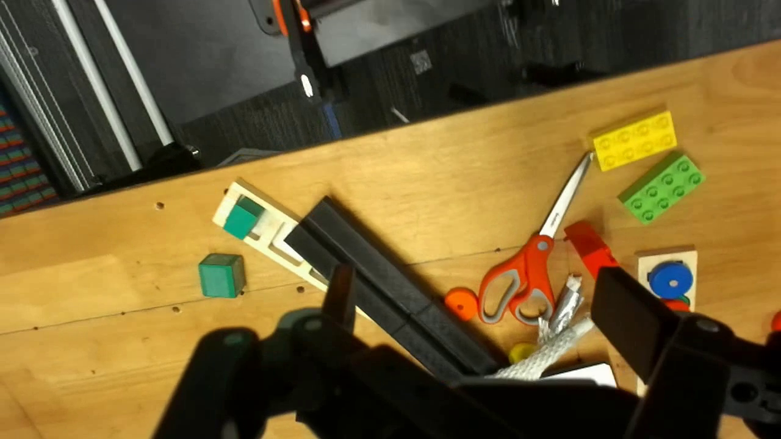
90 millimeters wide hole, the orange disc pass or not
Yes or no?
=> yes
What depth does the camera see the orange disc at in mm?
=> 495 millimeters
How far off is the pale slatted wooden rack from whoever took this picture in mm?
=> 495 millimeters
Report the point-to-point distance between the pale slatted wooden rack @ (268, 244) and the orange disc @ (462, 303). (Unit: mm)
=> 224 millimeters
